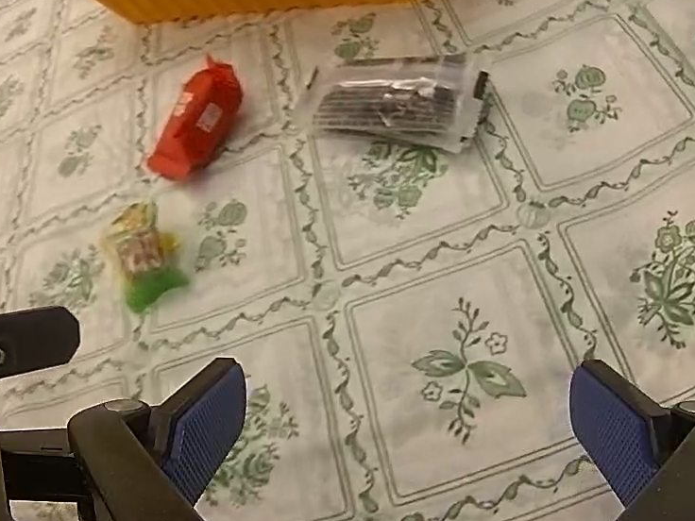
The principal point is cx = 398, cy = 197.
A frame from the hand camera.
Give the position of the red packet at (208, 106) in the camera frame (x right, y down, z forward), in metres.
[-0.098, -0.047, 0.334]
